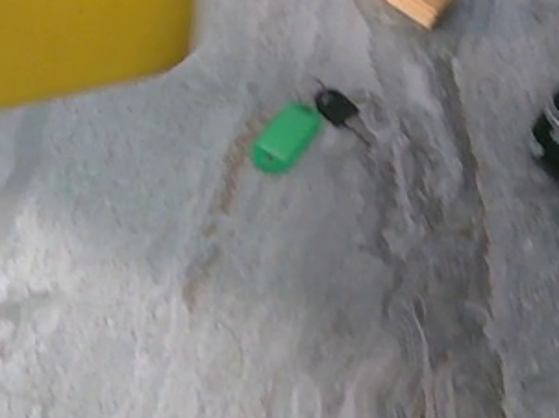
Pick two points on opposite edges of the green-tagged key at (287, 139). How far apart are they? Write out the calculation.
Physical size ≈ 2.3 cm
Endpoints: (267, 124), (302, 151)
Size in the image = √((302 - 267)² + (151 - 124)²) = 44 px
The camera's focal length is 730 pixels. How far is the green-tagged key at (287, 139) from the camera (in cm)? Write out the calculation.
Depth = focal length × physical size / size in the image = 730 × 2.3 / 44 = 38.2 cm
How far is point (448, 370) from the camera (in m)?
0.332
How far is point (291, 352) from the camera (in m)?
0.322
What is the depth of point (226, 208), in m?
0.348
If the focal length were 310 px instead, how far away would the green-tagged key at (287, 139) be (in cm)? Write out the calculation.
Depth = focal length × physical size / size in the image = 310 × 2.3 / 44 = 16.2 cm
